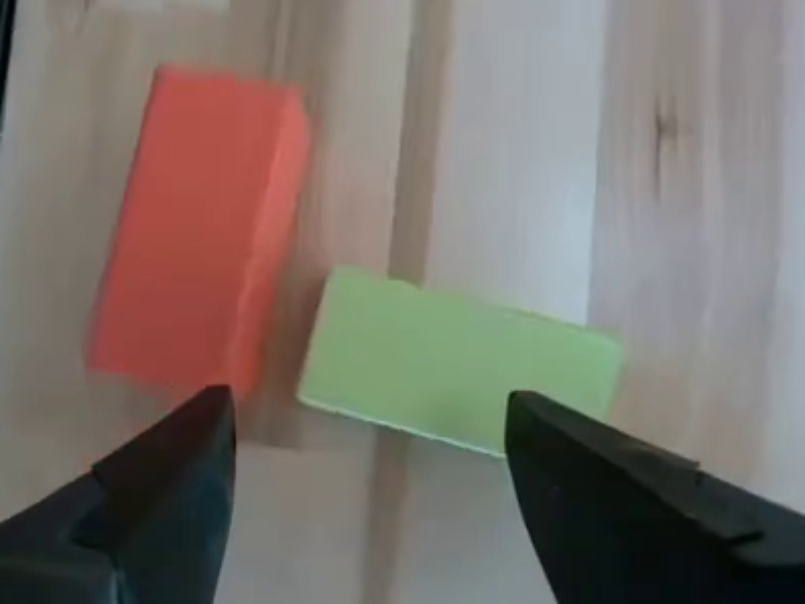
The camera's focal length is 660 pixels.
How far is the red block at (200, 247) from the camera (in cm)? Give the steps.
Real span ≈ 6.0 cm
Edge pixels: (166, 390), (241, 78)
Span in the image = √((241 − 166)² + (390 − 78)²) = 321 px
Distance = focal length × real span ÷ span in the image = 660 × 6.0 ÷ 321 = 12.3 cm
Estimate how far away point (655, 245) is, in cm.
14.2
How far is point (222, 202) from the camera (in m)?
0.123
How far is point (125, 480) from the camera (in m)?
0.072
